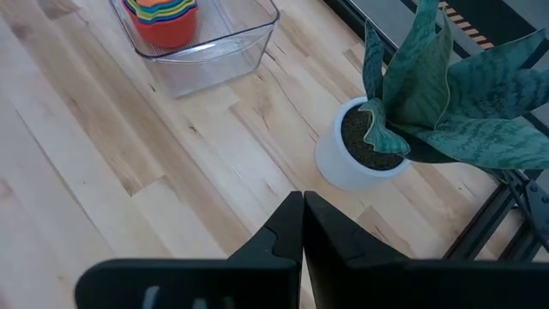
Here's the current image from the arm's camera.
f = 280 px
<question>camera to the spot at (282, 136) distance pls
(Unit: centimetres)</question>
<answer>36.9 cm</answer>
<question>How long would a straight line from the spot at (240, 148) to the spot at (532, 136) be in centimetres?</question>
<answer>27.7 cm</answer>
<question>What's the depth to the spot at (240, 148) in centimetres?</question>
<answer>35.4 cm</answer>
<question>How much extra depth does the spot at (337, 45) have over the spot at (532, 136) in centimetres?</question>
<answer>25.7 cm</answer>
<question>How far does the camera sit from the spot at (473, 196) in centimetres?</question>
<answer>39.1 cm</answer>
